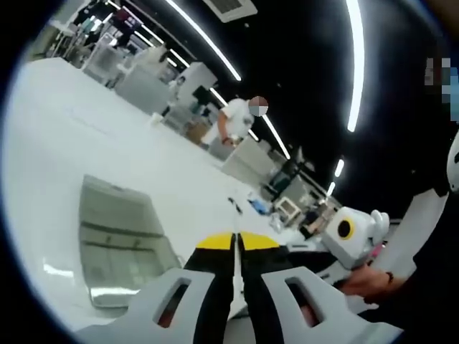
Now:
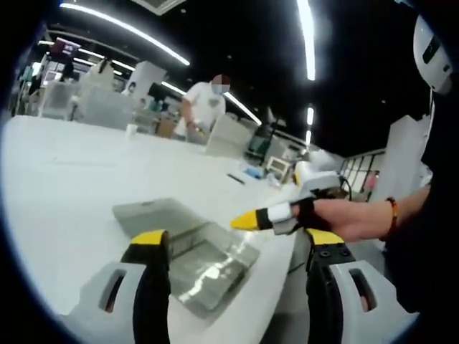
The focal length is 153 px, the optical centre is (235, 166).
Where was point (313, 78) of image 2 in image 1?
[352, 129]
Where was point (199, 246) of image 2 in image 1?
[143, 251]
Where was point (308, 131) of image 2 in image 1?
[333, 183]
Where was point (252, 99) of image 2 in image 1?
[289, 135]
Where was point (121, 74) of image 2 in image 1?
[176, 66]
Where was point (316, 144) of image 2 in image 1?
[337, 198]
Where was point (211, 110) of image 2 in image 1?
[243, 130]
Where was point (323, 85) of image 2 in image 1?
[361, 140]
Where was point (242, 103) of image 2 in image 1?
[278, 135]
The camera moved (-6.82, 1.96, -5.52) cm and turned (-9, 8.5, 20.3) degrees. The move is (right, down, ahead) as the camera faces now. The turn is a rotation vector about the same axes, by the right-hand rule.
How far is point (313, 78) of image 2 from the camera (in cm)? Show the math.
Same point in image 1: (352, 129)
Lens distortion: too large to triangulate
Estimated depth ~ 206.1 cm
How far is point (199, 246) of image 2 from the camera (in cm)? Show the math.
Same point in image 1: (143, 251)
Lens distortion: too large to triangulate
Estimated depth ~ 26.5 cm
